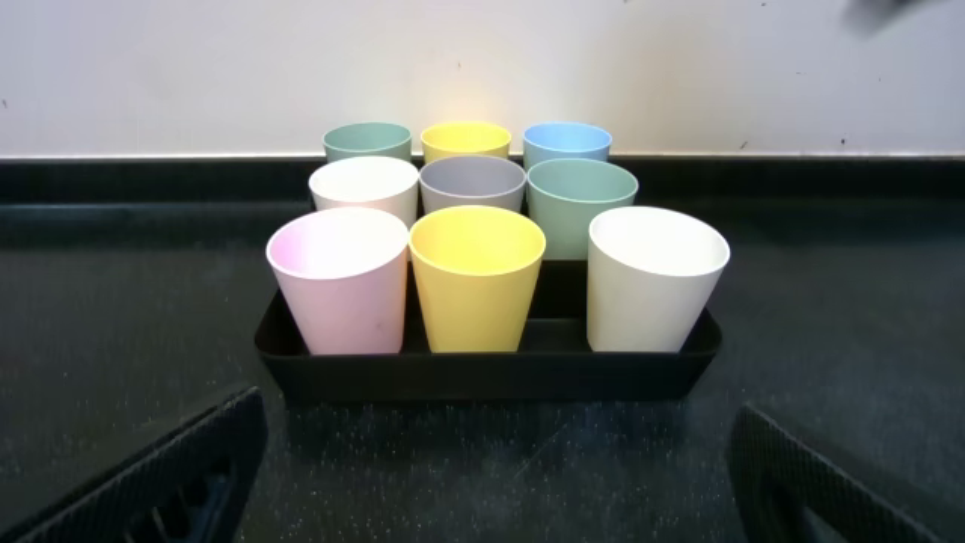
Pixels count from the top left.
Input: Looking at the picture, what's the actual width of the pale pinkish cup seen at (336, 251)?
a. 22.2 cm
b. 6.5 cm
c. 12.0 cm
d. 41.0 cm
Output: b
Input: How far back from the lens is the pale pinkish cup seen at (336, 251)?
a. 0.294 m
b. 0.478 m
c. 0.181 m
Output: a
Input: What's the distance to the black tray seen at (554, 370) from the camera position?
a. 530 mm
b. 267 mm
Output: b
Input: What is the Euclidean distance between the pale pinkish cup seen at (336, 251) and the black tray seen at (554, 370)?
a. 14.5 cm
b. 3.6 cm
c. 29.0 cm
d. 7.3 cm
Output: a
